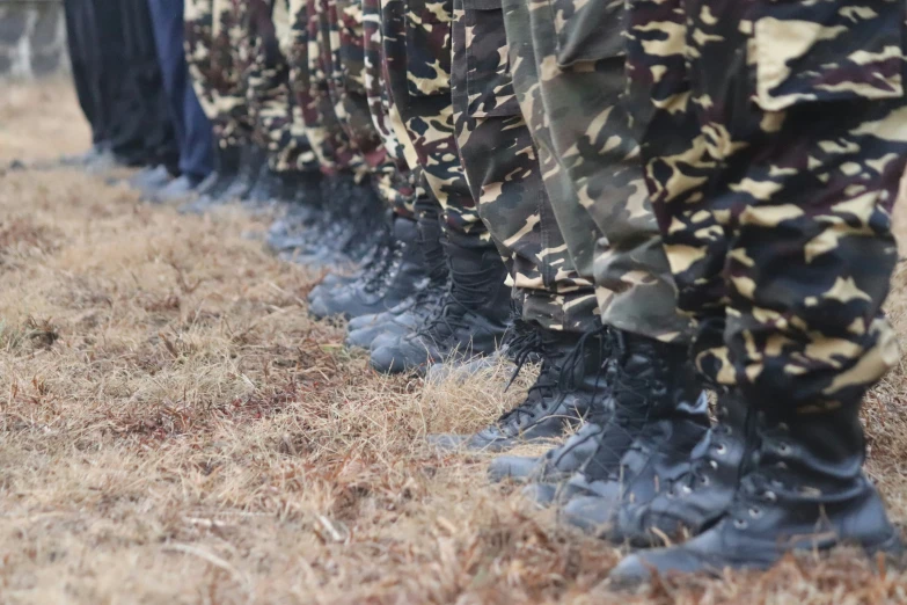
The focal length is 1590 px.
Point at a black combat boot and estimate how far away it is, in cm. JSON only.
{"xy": [784, 501], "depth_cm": 160.7}
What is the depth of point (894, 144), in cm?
153.5
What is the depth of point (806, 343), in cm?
154.0
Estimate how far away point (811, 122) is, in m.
1.520
